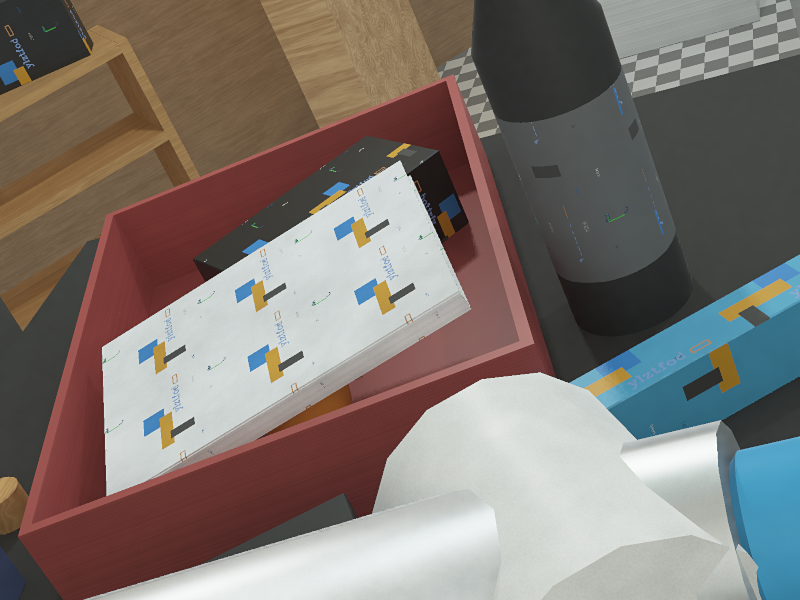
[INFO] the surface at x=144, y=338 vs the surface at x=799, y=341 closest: the surface at x=799, y=341
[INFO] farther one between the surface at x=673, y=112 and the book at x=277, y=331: the surface at x=673, y=112
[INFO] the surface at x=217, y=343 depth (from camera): 81.8cm
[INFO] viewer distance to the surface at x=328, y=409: 78.8cm
